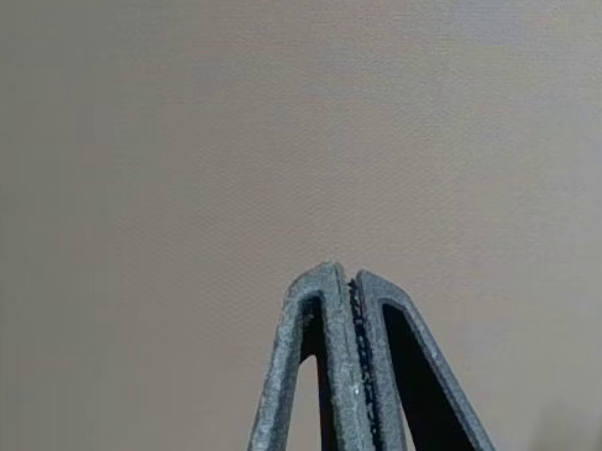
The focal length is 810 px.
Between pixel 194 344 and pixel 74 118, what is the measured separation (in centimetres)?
15.4

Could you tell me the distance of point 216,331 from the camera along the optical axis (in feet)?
1.60

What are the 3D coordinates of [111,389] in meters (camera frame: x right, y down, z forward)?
(-0.121, 0.105, 0.505)

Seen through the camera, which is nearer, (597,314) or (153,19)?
(153,19)

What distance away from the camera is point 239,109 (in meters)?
0.42

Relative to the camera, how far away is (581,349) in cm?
50.4

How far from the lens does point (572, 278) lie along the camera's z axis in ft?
1.58

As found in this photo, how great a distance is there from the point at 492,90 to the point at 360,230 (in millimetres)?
101

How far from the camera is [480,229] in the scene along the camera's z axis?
463mm

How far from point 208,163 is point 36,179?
0.306 ft

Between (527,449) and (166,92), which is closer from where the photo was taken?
(166,92)

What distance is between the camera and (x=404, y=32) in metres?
0.41

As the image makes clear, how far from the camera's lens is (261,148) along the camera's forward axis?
0.43 metres

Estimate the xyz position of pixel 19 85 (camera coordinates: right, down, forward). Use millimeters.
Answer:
(-143, -70, 414)

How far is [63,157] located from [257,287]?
0.13m

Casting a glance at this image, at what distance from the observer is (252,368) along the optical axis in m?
0.50

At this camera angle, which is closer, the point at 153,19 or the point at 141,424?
the point at 153,19

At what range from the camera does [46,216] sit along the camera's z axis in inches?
17.65

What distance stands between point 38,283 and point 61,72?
0.13 m

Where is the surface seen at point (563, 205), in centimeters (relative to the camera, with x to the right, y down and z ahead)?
(14.4, -1.0, 45.8)

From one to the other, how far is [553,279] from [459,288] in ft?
0.18
